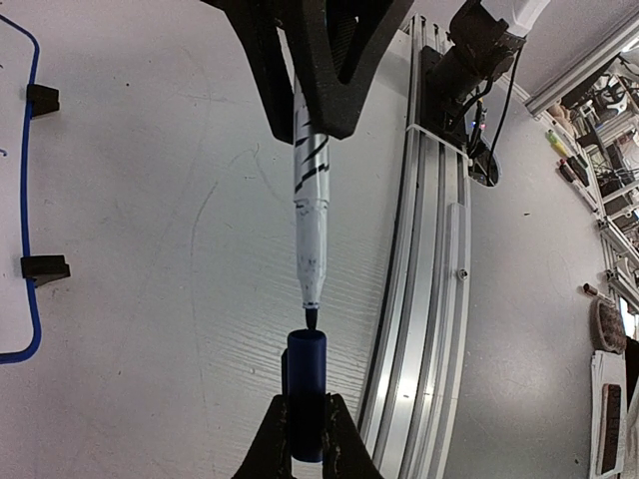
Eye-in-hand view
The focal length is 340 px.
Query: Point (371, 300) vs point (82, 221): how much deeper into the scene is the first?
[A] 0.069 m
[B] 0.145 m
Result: A
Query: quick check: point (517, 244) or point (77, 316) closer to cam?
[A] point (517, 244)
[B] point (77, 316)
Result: B
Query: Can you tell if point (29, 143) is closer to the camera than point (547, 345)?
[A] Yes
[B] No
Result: A
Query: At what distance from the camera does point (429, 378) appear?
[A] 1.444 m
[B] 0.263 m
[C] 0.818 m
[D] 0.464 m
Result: B
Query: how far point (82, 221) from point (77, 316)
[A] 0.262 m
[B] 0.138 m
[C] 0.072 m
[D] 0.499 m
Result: C
